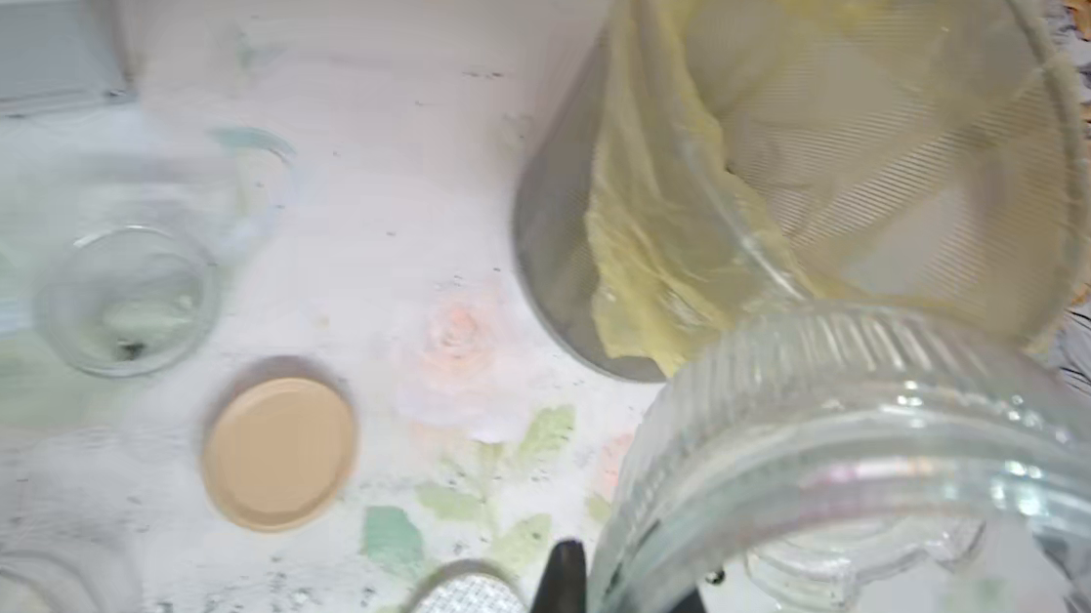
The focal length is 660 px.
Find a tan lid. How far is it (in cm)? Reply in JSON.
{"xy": [280, 445], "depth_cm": 38.4}
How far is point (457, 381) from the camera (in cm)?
44.7
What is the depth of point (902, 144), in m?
0.41
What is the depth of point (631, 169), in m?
0.24
